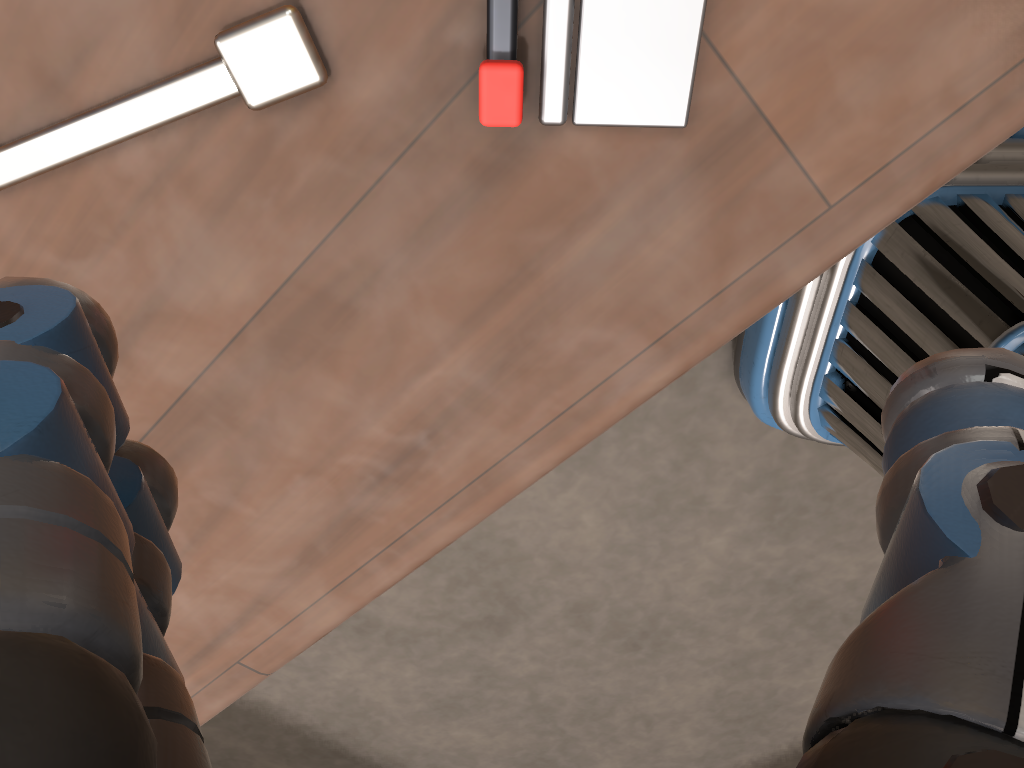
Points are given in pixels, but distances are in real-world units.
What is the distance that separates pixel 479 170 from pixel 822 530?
58.58 inches

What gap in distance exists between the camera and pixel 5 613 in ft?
0.166

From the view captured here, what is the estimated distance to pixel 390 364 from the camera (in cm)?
32.6

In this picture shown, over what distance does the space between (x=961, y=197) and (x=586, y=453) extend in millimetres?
773

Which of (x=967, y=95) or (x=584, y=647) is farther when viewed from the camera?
(x=584, y=647)

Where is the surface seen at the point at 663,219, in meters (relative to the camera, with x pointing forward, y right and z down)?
(0.288, 0.064, -0.069)

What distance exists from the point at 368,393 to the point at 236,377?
0.063 metres

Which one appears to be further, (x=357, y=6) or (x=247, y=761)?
(x=247, y=761)

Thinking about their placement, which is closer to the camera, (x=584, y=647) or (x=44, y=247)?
(x=44, y=247)

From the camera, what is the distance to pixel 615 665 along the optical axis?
178.9 cm

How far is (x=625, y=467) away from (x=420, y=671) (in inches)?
33.37

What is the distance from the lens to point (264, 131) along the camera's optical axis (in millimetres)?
266

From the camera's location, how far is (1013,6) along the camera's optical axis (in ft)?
0.803

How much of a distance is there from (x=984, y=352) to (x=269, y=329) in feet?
0.925

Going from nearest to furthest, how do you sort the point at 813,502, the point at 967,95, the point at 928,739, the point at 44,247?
the point at 928,739, the point at 967,95, the point at 44,247, the point at 813,502

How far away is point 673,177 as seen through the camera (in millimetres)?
278

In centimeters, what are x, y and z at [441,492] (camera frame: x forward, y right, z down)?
(37.2, -3.9, 5.9)

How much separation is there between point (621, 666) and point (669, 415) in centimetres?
81.9

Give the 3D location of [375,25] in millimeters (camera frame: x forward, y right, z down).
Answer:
(246, -49, -130)

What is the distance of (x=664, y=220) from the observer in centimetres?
28.8

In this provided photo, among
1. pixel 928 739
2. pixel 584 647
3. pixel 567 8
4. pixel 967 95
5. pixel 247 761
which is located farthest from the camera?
pixel 247 761

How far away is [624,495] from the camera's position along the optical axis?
57.29 inches

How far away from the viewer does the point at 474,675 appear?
180.8cm
